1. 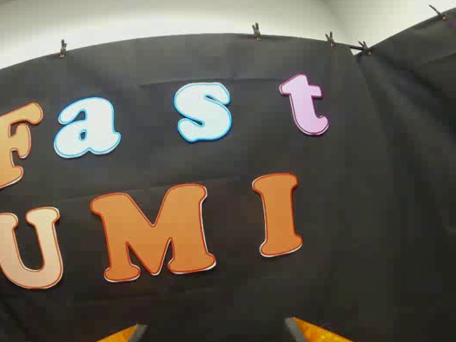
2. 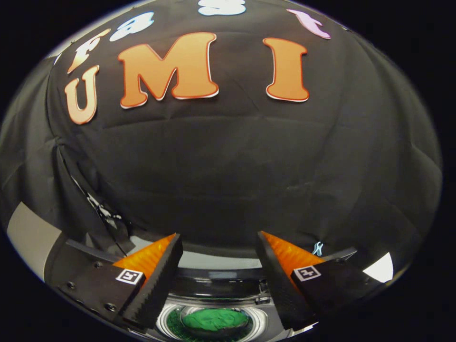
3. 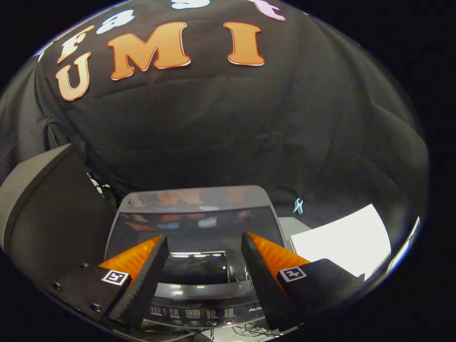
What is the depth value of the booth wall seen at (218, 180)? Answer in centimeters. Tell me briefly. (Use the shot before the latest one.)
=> Roughly 63.3 centimeters from the viewpoint.
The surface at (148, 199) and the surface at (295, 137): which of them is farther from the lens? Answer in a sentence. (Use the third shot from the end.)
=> I'd go with the surface at (295, 137).
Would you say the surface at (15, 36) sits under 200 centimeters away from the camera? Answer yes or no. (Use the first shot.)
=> Yes.
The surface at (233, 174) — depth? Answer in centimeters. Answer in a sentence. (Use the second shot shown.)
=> I'd say 61.7 centimeters.
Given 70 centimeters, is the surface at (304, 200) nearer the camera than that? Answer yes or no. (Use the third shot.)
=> No.
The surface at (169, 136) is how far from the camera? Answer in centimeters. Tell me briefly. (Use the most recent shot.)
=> Roughly 71.6 centimeters.
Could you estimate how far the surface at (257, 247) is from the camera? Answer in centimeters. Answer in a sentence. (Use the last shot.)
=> The surface at (257, 247) sits about 11.8 centimeters away.
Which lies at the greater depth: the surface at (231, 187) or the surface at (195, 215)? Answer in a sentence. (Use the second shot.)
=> My answer is the surface at (195, 215).
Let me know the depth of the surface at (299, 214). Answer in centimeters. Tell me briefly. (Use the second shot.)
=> About 73.7 centimeters.
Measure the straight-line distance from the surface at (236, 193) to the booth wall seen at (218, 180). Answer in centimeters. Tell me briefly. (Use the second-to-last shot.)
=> About 10.6 centimeters.
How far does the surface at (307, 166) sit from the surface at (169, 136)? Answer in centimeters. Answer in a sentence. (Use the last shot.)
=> The distance is about 82.0 centimeters.
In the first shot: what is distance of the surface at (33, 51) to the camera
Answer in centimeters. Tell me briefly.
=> Roughly 93.7 centimeters.
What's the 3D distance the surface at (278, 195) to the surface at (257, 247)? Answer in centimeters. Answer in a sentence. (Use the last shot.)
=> The distance is about 102.6 centimeters.
